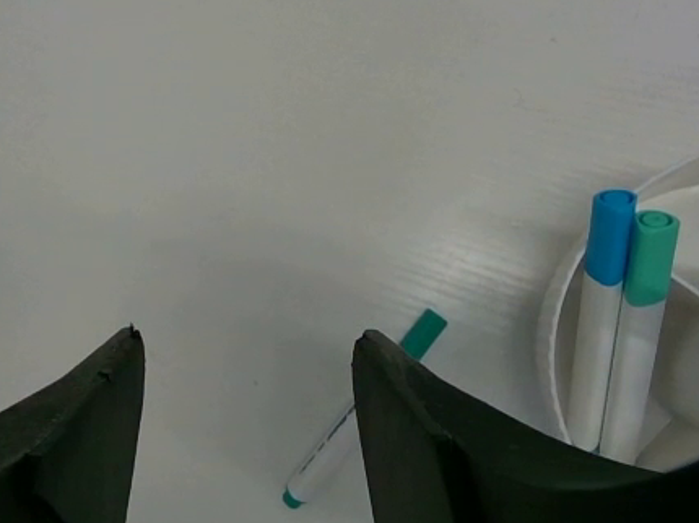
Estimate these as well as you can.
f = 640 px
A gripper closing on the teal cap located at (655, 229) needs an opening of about 1.3 cm.
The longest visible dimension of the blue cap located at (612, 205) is 3.1 cm.
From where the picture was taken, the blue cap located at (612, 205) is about 19.7 cm away.
